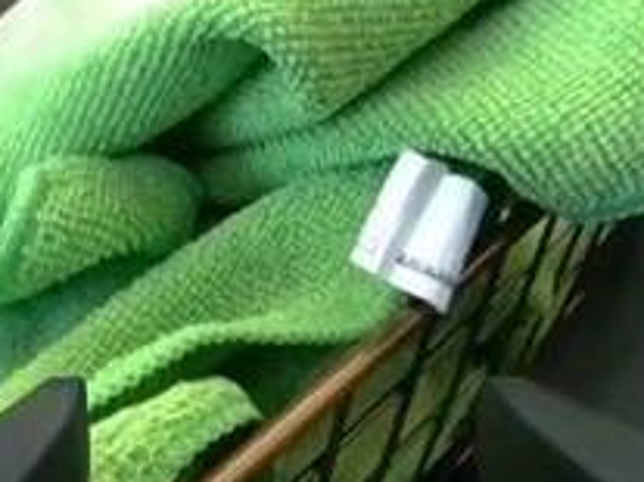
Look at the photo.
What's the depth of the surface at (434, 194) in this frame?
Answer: 17.0 centimetres
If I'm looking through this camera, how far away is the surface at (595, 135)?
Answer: 15.8 centimetres
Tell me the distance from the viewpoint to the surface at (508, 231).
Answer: 18.9 centimetres
